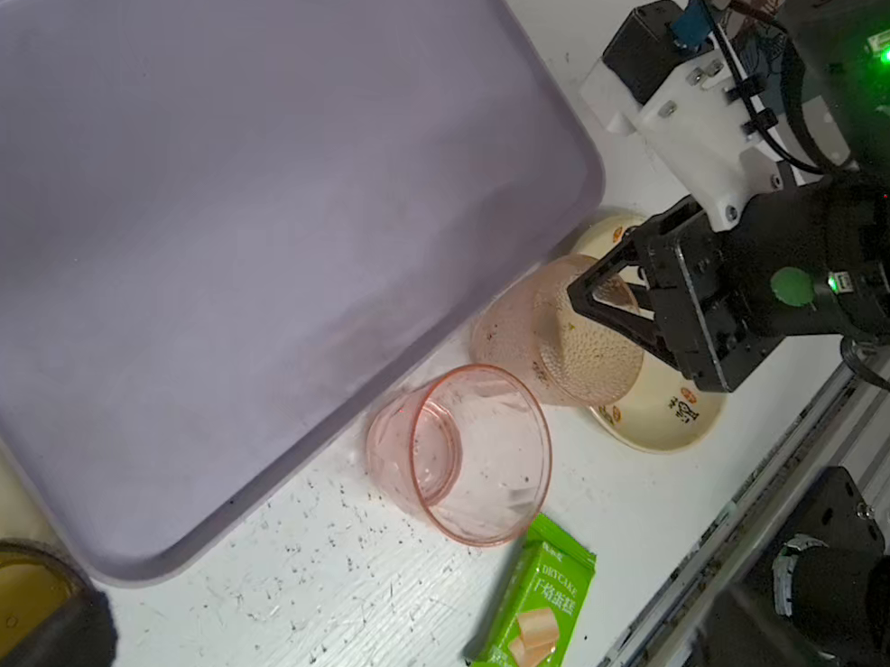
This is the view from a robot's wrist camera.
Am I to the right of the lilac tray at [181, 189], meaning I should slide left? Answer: yes
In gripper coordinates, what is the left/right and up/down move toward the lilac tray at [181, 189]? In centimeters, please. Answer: left 11.4 cm and down 2.1 cm
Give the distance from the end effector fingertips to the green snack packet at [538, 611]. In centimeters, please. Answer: roughly 27.9 cm
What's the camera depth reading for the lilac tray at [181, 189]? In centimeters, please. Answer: roughly 31.9 cm
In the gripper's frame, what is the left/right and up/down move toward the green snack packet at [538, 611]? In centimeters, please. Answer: right 7.4 cm and down 21.9 cm
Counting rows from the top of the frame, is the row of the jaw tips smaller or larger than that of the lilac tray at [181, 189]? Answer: larger
